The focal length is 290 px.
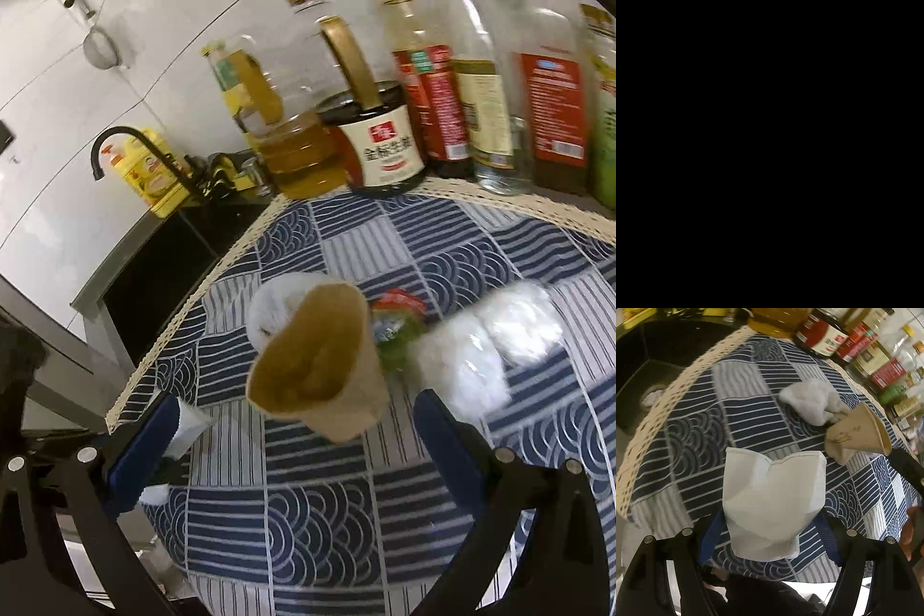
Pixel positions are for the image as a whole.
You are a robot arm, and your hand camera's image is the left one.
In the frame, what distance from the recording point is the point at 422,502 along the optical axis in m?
0.13

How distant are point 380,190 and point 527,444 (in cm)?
27.2

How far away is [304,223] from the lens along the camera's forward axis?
0.33 m

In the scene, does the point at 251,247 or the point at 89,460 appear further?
the point at 251,247

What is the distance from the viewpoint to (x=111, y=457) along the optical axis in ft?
0.20

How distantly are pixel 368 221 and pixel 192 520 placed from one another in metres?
0.32

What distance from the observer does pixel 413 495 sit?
132 millimetres

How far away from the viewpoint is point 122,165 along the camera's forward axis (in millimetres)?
551

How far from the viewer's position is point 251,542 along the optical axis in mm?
147

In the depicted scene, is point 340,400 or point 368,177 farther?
point 368,177

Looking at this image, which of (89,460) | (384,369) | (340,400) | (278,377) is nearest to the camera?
(89,460)

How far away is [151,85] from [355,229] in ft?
2.18

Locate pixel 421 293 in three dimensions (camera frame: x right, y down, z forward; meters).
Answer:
(0.087, -0.011, 0.212)

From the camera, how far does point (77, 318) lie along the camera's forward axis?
2.028ft

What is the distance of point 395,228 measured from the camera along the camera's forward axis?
0.27 m

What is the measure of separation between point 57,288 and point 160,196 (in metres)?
0.38

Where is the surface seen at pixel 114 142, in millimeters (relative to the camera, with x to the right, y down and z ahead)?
(-484, -428, 530)

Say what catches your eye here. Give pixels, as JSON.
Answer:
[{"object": "cup", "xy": [322, 365]}]
